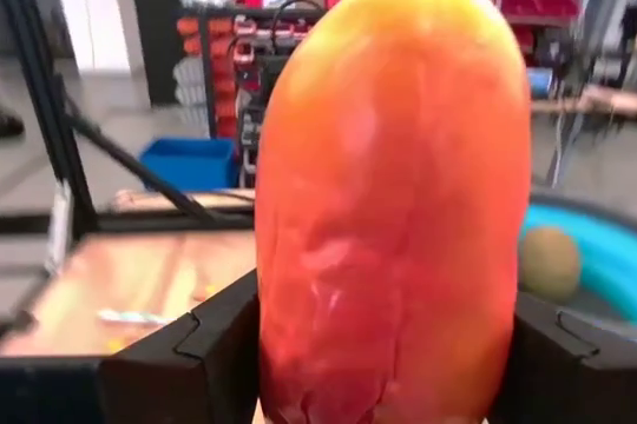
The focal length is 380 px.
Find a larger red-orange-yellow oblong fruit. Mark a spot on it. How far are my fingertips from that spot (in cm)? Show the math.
Where the fingertips would meet: at (356, 279), depth ~ 10.9 cm
Larger red-orange-yellow oblong fruit: at (393, 189), depth ~ 6.0 cm
Ahead = object depth - fingertip depth = 6.0 - 10.9 = -4.9 cm
Right of the fingertips ~ 0.1 cm
Down from the fingertips ~ -2.3 cm
Straight-line distance = sqrt(ahead**2 + right**2 + down**2) = sqrt((-4.9)**2 + 0.1**2 + (-2.3)**2) = 5.4 cm
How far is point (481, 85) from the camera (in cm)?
5.9
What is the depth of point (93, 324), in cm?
51.5
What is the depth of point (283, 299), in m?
0.068
